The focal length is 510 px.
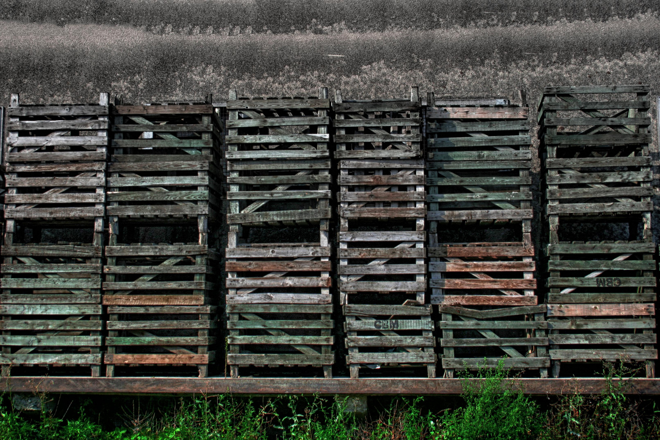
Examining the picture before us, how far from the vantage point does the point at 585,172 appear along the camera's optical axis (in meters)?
7.89

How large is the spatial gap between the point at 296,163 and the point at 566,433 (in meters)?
5.10

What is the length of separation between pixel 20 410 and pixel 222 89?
19.1 ft

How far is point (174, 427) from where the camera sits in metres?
6.92

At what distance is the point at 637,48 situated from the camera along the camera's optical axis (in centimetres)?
914

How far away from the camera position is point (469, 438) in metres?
6.50

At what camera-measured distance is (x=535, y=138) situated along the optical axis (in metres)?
8.83

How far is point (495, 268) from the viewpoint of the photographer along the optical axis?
23.6ft

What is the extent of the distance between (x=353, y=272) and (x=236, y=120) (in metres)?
2.78

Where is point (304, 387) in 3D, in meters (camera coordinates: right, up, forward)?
(-0.34, -2.23, 6.84)

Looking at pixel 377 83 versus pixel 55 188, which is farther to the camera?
pixel 377 83

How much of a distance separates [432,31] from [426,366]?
5.89 metres

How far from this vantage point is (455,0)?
9.49m

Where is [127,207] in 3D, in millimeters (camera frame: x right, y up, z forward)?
(-2903, 184, 7375)

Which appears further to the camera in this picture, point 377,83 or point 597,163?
point 377,83

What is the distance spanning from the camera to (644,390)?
6.72 m

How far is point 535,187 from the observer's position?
8586mm

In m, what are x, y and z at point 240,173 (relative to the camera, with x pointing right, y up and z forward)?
(-1.30, 0.68, 7.46)

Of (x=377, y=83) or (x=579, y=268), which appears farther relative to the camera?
(x=377, y=83)

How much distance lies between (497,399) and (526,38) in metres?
6.26

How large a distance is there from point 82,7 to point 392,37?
231 inches
